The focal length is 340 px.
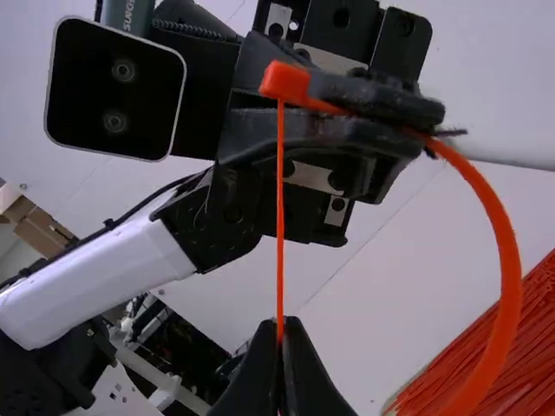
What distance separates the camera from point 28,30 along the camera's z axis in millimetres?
683

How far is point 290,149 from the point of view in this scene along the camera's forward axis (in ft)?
0.296

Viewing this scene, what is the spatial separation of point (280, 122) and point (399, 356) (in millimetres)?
575

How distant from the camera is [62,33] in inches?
4.16

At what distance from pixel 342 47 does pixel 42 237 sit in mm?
2754

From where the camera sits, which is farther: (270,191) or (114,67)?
(270,191)

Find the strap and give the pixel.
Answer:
[502,252]

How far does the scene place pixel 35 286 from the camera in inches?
10.61

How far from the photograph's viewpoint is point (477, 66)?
1.868 ft

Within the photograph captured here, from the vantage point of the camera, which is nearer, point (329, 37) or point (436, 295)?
point (329, 37)

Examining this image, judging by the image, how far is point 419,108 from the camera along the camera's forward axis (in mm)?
60

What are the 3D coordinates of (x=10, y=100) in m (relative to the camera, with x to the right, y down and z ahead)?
(-0.562, -0.233, 0.707)

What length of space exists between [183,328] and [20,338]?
1.808 m

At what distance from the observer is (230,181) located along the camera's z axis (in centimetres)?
13.3

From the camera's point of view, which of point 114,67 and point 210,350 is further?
point 210,350

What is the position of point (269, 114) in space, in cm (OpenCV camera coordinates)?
(-0.3, -2.7, 9.4)

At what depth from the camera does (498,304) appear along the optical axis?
484 millimetres

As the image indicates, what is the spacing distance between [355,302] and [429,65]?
515mm
